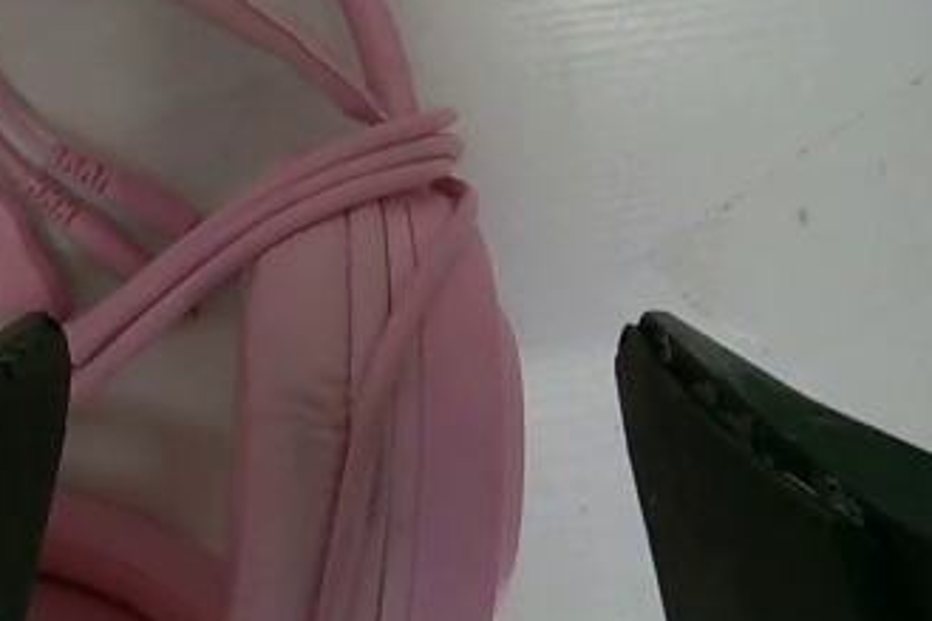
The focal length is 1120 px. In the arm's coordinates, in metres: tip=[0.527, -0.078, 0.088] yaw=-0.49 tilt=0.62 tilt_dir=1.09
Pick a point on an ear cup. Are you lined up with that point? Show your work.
Ear cup: pixel (344, 338)
Spot straight below the gripper: (343, 281)
Gap right in the picture: about 0.000 m
Gap up in the picture: about -0.008 m
Picture right, in the arm's axes = (cos(yaw), sin(yaw)) = (cos(-0.49), sin(-0.49)) = (0.882, -0.471)
Picture up, in the arm's axes = (-sin(yaw), cos(yaw)) = (0.471, 0.882)
Move = gap right * picture right + gap up * picture up = 0.000 * (0.882, -0.471) + (-0.008) * (0.471, 0.882) = (-0.004, -0.007) m
Goal = tip + move = (0.527, -0.078) + (-0.004, -0.007) = (0.523, -0.085) m
Length of the move = sqrt((-0.004)^2 + (-0.007)^2) = 0.008 m
Lined up (within 0.02 m)? 0.008 < 0.02, so yes
